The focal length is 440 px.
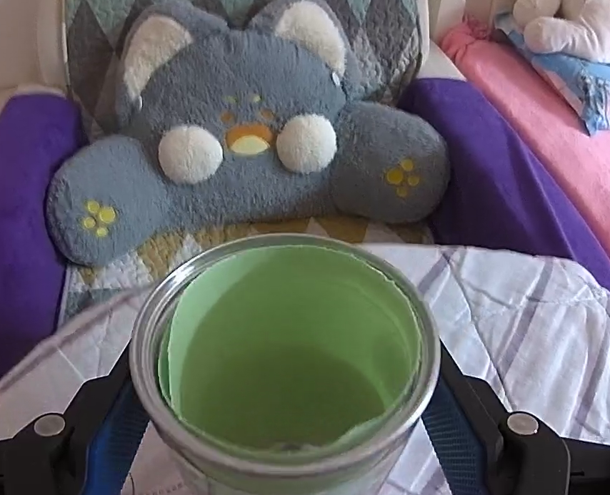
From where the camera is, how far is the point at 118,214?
0.61 meters

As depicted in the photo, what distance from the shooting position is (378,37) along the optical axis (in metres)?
0.75

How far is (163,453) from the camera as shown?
0.19 meters

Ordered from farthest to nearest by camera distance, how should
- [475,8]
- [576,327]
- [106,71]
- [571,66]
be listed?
[475,8] > [571,66] > [106,71] > [576,327]

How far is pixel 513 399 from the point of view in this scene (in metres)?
0.22

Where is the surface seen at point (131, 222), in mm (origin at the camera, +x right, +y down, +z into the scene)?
(-263, -37, 630)

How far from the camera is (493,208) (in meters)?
0.57

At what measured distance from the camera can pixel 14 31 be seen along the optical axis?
0.77 meters

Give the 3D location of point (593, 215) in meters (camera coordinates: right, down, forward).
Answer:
(0.441, -0.042, 0.565)

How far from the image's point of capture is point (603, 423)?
0.20 meters

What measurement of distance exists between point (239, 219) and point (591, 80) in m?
0.76

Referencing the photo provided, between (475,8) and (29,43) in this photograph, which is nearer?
(29,43)

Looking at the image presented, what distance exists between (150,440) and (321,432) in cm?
10.5

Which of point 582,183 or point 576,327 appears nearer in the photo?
point 576,327

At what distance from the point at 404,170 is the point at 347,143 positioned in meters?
0.10

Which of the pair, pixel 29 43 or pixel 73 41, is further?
pixel 29 43

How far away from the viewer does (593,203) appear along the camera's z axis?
22.75 inches

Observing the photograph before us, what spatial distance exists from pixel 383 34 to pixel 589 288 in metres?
0.64

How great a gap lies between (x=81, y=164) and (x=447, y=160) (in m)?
0.56

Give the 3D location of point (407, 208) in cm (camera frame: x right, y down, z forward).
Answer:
(16.6, -6.2, 69.9)

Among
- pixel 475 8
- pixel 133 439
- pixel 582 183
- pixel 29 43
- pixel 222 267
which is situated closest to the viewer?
pixel 133 439

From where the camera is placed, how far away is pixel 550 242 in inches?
19.51

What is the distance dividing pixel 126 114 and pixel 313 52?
31.9 centimetres
